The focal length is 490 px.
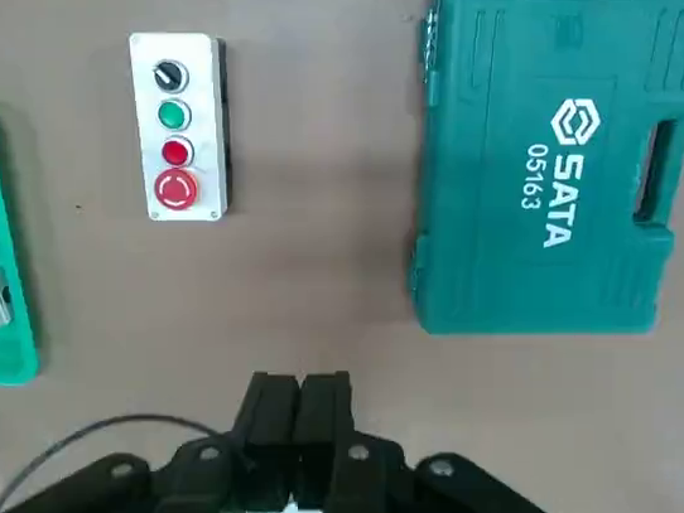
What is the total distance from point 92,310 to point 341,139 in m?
0.36

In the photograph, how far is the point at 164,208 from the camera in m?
0.46

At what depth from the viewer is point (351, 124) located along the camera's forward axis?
506mm

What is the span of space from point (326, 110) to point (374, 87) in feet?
0.18

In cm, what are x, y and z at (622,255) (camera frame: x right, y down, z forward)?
(27.8, -0.1, 48.5)

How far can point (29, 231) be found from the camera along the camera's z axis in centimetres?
54.0

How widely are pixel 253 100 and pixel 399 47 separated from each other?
0.513 ft

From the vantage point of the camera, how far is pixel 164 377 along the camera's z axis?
0.61 m

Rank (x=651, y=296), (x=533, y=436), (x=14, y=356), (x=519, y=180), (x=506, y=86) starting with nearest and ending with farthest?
(x=506, y=86) → (x=519, y=180) → (x=651, y=296) → (x=14, y=356) → (x=533, y=436)

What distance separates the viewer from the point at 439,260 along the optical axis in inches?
18.98

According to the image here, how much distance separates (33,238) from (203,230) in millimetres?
196

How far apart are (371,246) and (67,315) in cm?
37.3

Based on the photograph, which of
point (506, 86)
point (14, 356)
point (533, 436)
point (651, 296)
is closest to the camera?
point (506, 86)

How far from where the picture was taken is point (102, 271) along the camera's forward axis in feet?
1.84

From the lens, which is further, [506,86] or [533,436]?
[533,436]

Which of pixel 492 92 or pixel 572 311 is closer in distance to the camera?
pixel 492 92

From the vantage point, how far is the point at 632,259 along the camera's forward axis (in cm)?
48.7

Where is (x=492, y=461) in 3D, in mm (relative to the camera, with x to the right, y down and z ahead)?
(205, 280, 673)

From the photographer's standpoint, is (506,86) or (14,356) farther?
(14,356)

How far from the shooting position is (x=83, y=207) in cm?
53.2

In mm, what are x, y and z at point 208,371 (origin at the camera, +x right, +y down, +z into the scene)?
(-167, 144, 610)

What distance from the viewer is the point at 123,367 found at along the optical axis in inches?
23.82

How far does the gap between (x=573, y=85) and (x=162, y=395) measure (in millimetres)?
577
